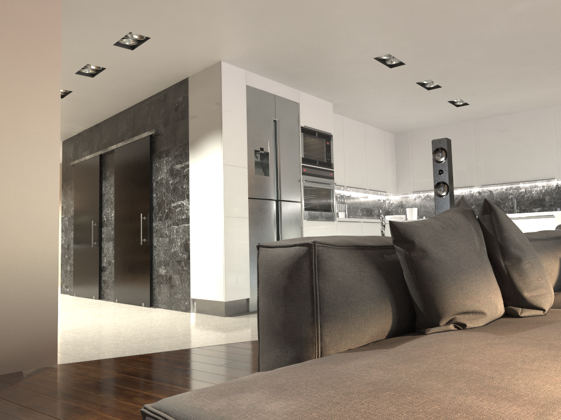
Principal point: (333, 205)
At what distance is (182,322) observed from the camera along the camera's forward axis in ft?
14.2

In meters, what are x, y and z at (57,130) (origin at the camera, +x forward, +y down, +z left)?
(2.98, -0.46, 1.71)

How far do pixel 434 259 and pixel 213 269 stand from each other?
3699mm

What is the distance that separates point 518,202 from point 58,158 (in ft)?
20.6

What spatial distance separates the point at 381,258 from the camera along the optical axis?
1.43 metres

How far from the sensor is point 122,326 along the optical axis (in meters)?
4.25

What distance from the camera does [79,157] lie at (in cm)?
739

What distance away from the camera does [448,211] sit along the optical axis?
62.5 inches

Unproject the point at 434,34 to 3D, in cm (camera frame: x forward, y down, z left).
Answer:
(429, -153, -90)

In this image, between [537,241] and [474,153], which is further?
[474,153]

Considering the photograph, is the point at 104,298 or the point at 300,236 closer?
the point at 300,236

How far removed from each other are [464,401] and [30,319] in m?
2.86

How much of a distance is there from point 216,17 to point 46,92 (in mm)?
1461

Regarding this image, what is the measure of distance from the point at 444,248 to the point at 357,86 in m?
4.54

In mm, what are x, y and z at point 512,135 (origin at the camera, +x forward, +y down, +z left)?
(7102, -1023, -2639)

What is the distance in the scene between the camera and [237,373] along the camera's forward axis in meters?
2.56

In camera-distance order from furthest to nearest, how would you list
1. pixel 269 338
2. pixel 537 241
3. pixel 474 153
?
pixel 474 153
pixel 537 241
pixel 269 338

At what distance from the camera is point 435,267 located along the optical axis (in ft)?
4.37

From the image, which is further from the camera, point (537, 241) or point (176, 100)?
point (176, 100)

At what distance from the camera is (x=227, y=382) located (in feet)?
3.23

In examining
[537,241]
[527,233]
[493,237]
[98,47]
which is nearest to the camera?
[493,237]

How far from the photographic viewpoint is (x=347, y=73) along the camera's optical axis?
521 cm

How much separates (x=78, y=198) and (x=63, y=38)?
3725 mm
